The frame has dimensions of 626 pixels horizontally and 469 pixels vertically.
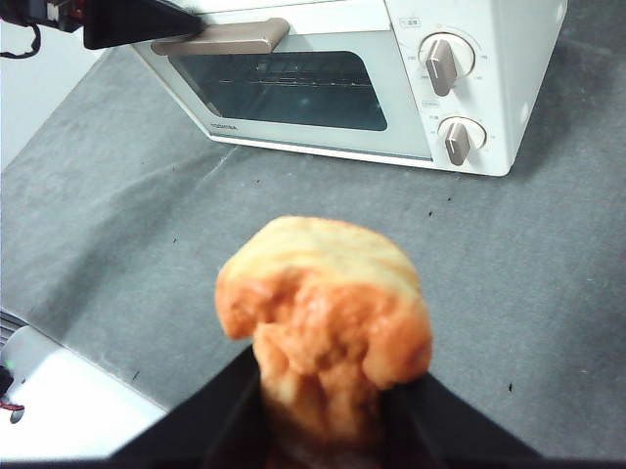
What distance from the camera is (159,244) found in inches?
20.98

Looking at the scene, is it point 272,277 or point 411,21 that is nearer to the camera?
point 272,277

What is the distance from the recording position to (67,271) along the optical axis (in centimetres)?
57.6

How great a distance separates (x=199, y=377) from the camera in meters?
0.418

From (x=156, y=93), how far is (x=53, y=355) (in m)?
0.429

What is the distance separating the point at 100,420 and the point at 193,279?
6.36 inches

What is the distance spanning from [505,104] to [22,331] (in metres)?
0.592

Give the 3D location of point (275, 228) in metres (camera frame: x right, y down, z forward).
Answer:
(-0.010, -0.001, 0.100)

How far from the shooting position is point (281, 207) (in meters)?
0.488

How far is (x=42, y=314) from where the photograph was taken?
552 mm

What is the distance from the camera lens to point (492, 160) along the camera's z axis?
0.357 meters

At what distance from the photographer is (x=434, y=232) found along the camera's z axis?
39.9 centimetres

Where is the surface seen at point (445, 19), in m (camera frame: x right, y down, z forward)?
(0.074, -0.127, 0.262)

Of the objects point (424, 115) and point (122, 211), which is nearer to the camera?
point (424, 115)

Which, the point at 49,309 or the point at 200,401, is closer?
the point at 200,401

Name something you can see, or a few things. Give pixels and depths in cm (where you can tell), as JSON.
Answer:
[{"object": "golden-orange bread", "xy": [323, 303], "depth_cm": 7.9}, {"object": "oven", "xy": [292, 93]}]

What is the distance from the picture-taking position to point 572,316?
0.322 metres

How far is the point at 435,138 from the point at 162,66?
0.293 m
